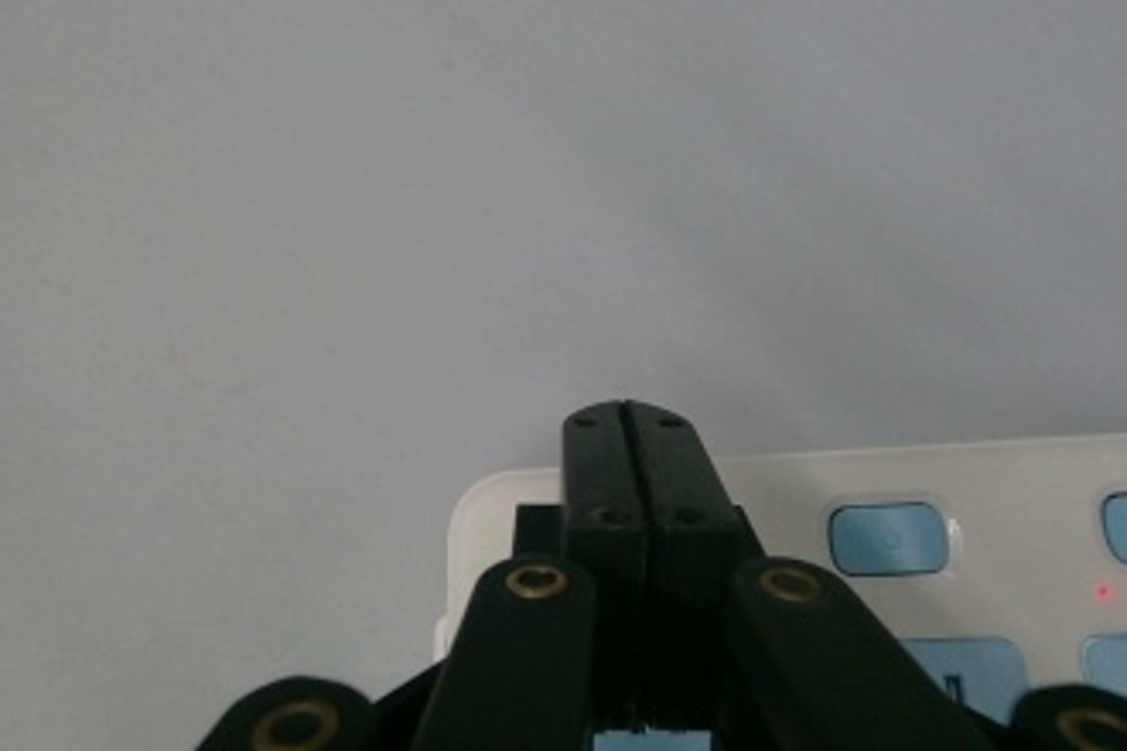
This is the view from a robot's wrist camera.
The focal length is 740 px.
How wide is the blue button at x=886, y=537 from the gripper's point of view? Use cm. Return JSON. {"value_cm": 1.0}
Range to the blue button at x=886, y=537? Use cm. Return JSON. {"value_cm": 11.7}
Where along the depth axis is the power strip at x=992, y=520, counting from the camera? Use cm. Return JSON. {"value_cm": 11.5}
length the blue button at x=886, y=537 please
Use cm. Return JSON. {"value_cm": 1.7}
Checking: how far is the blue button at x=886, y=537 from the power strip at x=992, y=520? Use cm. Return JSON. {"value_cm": 1.6}
